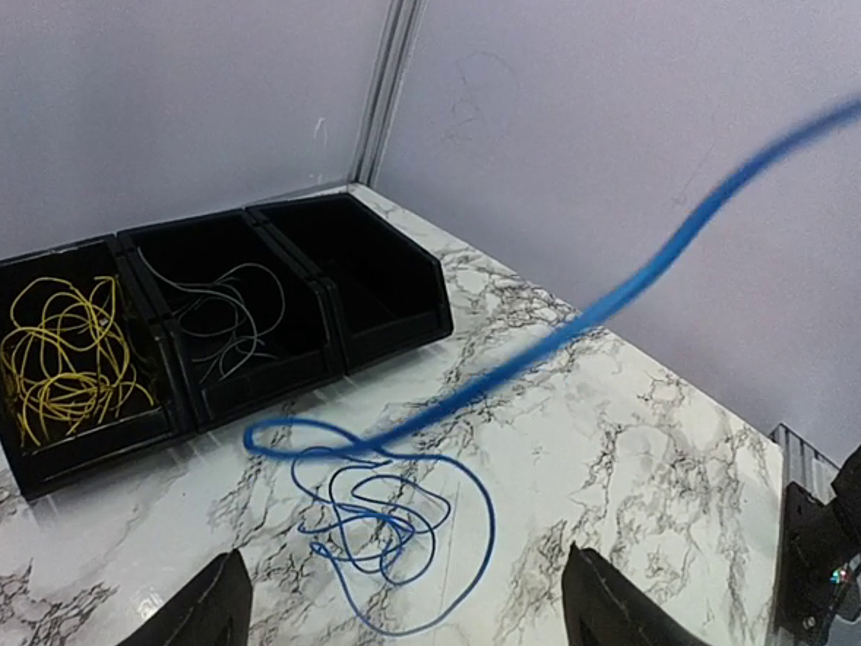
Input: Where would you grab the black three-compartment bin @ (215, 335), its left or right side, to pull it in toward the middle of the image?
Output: right
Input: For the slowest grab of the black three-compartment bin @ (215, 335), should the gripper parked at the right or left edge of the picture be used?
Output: right
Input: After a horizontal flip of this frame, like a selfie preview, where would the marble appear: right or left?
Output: left
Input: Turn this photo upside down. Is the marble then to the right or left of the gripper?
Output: left
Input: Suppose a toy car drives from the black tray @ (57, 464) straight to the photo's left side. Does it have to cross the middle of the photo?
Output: no
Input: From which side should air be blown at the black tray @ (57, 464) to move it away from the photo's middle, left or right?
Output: right
